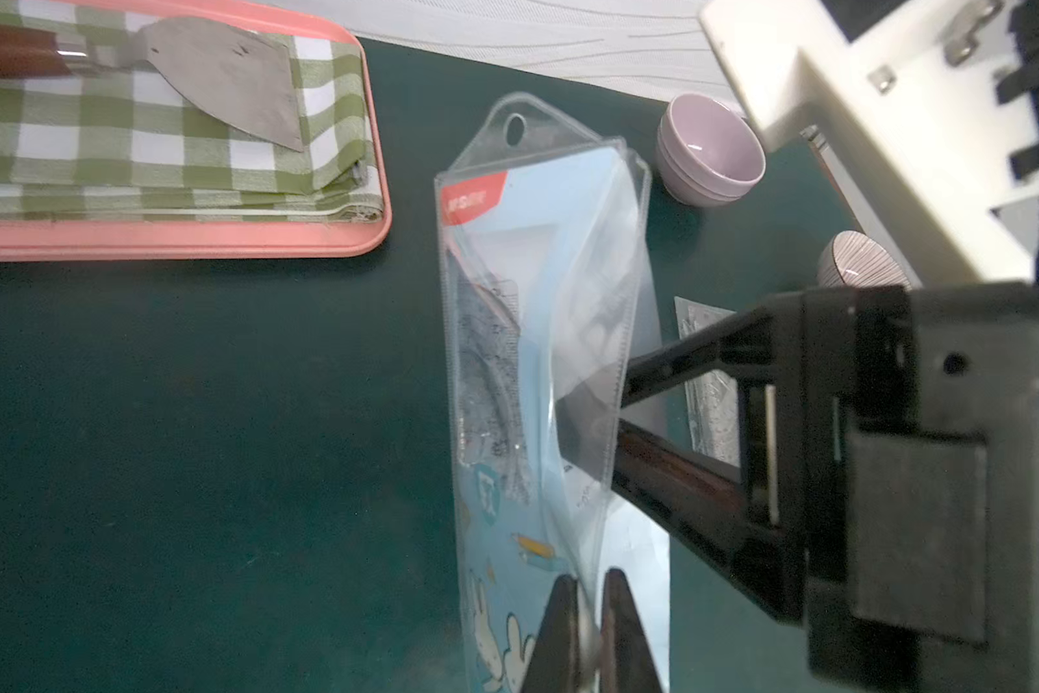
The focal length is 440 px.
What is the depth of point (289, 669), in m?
0.204
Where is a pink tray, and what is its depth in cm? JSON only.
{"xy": [67, 239], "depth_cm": 23.3}
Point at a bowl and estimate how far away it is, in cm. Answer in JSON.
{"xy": [708, 141], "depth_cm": 46.2}
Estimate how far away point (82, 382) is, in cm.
21.7
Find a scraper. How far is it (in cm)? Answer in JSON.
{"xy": [228, 69], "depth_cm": 29.1}
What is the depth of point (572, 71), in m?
0.481
